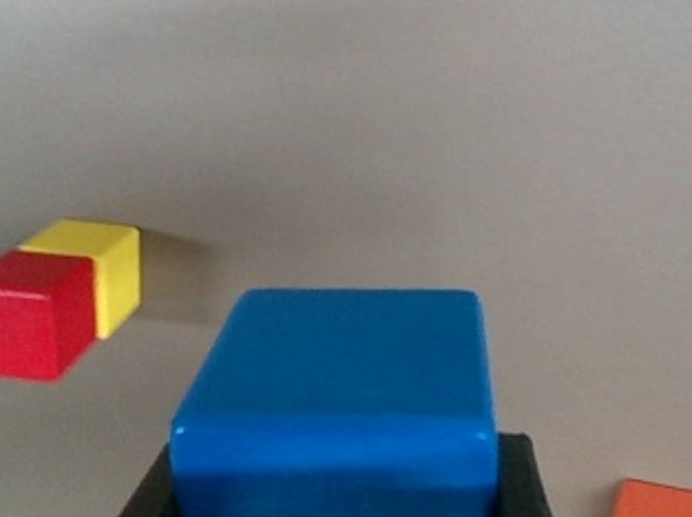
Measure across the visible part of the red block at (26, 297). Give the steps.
Real span ≈ 6.6 cm
Opposite edges: (26, 252), (26, 378)
Span in the image = 378 − 252 = 126 px
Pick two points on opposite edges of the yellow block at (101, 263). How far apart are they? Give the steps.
Real span ≈ 6.4 cm
Opposite edges: (63, 220), (136, 303)
Span in the image = √((136 − 63)² + (303 − 220)²) = 111 px
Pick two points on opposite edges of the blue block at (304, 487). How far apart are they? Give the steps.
Real span ≈ 5.1 cm
Opposite edges: (175, 487), (496, 487)
Span in the image = 496 − 175 = 321 px
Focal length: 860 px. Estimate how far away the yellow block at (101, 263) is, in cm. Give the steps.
Distance from the camera = focal length × real span / span in the image = 860 × 6.4 / 111 = 49.6 cm
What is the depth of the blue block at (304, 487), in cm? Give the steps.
Distance from the camera = focal length × real span / span in the image = 860 × 5.1 / 321 = 13.7 cm
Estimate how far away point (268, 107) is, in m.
0.47
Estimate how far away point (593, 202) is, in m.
0.47
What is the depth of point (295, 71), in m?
0.47
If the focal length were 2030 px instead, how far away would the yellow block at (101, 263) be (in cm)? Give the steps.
Distance from the camera = focal length × real span / span in the image = 2030 × 6.4 / 111 = 117.0 cm
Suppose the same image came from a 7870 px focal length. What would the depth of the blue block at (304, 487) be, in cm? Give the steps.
Distance from the camera = focal length × real span / span in the image = 7870 × 5.1 / 321 = 125.0 cm
